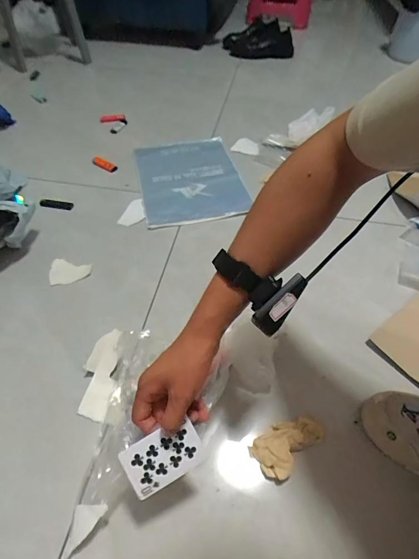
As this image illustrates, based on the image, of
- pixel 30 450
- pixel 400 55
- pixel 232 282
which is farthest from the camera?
pixel 400 55

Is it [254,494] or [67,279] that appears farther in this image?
[67,279]

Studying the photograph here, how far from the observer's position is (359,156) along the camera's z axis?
11.78 inches

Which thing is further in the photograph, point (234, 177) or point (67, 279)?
point (234, 177)

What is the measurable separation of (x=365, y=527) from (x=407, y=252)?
20.84 inches

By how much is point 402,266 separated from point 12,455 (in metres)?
0.766

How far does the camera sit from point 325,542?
41.9 cm

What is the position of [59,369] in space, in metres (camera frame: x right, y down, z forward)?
(-0.248, 0.149, 0.556)

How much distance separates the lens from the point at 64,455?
47.4cm

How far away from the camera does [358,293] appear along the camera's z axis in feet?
2.155

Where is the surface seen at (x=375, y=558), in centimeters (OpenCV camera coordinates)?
(20.4, 34.2, 41.3)

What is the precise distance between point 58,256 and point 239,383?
1.493ft

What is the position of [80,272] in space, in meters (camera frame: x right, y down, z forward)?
(-0.257, -0.014, 0.674)

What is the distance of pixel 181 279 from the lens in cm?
67.6

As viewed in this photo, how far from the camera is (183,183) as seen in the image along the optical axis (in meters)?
0.874

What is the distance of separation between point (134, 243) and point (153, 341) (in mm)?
278

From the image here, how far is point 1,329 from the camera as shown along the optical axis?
590mm

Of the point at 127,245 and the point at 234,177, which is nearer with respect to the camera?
the point at 127,245

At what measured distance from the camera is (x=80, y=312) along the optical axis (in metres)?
0.621

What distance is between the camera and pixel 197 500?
43.3 cm

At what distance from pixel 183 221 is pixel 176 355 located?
463mm

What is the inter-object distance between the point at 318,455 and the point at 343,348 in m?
0.185

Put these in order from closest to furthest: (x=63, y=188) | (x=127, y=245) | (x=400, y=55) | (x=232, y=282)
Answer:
(x=232, y=282)
(x=127, y=245)
(x=63, y=188)
(x=400, y=55)
